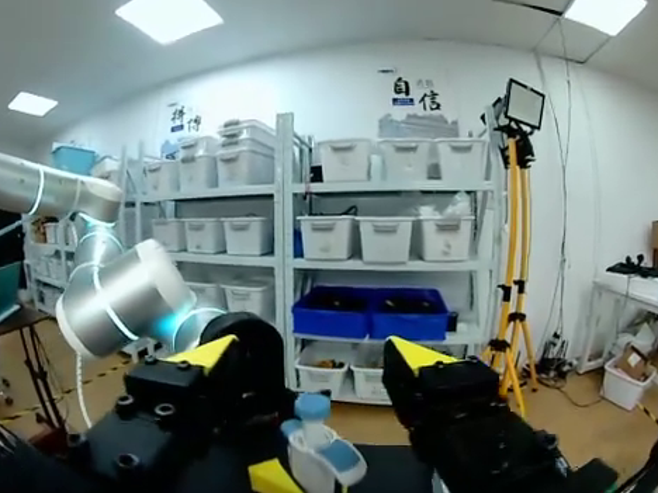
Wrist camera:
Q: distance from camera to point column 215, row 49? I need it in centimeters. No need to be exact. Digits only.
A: 197
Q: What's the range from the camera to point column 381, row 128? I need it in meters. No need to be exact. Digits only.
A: 2.00
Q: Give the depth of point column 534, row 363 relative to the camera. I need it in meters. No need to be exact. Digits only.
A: 1.84
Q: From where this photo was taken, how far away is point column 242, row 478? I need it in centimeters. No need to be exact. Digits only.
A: 35
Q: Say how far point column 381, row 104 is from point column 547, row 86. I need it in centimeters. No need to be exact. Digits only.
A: 149
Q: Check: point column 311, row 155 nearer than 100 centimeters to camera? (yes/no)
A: No.
